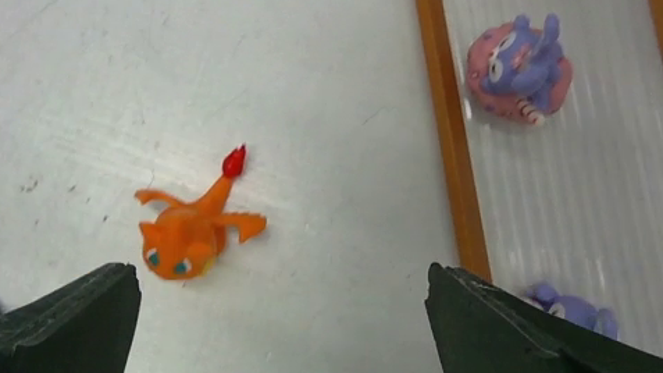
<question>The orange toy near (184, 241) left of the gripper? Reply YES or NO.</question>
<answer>YES</answer>
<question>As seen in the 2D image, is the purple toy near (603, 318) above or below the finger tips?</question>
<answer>Below</answer>
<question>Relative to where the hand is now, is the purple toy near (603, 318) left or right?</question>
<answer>Right</answer>
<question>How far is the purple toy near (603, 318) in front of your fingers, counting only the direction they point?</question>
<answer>4.4 centimetres</answer>
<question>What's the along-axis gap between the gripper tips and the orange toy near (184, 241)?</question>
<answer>7.2 centimetres</answer>
